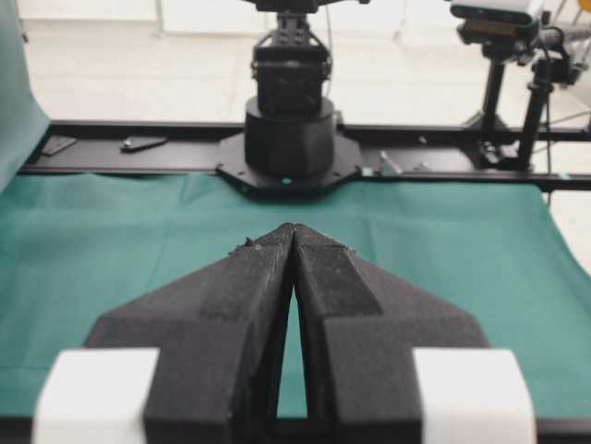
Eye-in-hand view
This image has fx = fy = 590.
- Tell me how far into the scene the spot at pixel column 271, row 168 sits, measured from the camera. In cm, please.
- 67.0 cm
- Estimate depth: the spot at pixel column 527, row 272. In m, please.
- 0.580 m
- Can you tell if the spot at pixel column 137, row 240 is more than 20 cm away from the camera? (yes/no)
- Yes
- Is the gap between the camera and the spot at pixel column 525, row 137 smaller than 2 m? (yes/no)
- Yes
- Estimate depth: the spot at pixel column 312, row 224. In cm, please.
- 62.3 cm
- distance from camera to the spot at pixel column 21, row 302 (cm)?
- 49.1 cm
